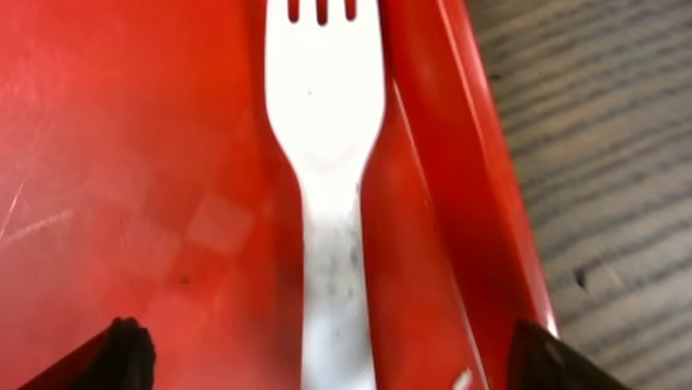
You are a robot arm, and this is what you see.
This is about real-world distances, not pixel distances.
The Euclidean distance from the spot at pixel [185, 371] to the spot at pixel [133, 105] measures 0.063 metres.
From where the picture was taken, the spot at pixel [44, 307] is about 0.122 metres away.
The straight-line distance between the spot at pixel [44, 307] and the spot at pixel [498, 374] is 0.107 metres.
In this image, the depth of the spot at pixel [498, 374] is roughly 0.128 metres.
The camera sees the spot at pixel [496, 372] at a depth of 0.128 metres.
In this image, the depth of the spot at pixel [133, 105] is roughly 0.117 metres.
